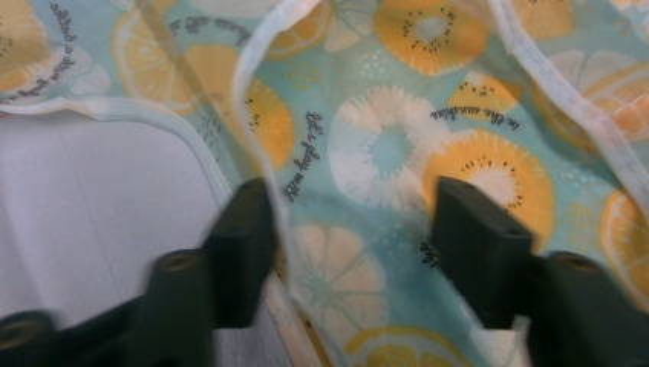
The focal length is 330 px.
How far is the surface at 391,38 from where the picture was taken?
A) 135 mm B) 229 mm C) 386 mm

A

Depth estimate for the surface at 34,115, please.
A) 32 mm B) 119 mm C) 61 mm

B

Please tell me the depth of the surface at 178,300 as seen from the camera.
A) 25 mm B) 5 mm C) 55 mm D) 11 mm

C

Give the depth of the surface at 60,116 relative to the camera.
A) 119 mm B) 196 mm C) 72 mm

A

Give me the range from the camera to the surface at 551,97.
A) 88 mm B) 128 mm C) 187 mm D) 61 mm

B

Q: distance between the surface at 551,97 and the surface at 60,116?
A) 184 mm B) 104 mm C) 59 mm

A

